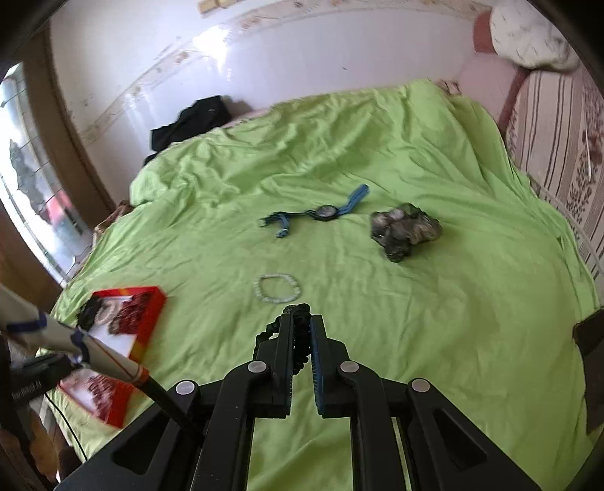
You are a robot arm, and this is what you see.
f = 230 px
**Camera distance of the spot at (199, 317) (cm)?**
Around 31.3 cm

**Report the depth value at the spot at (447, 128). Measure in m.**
Around 0.311 m

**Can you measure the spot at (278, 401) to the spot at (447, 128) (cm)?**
Around 47.2 cm

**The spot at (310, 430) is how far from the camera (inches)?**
Around 7.0 in

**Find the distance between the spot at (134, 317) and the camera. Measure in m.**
Around 0.306 m

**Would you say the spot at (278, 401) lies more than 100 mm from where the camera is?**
No

